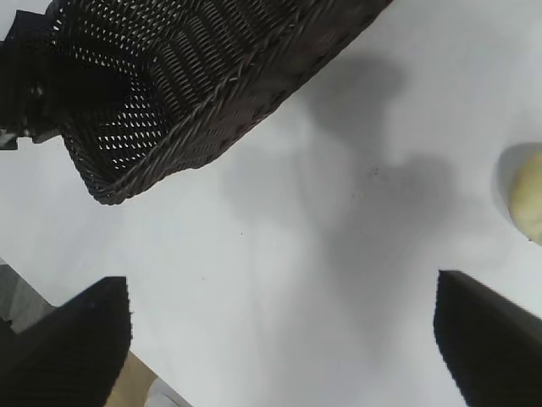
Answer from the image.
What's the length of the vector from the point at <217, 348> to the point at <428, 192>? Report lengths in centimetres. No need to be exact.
About 21 cm.
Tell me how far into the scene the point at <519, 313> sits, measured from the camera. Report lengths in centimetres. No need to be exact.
About 9 cm.
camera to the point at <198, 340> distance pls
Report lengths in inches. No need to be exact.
About 15 in.
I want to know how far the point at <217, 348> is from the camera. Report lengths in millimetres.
About 360 mm.
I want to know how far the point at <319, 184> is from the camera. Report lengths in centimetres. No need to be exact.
About 31 cm.
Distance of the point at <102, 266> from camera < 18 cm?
No.
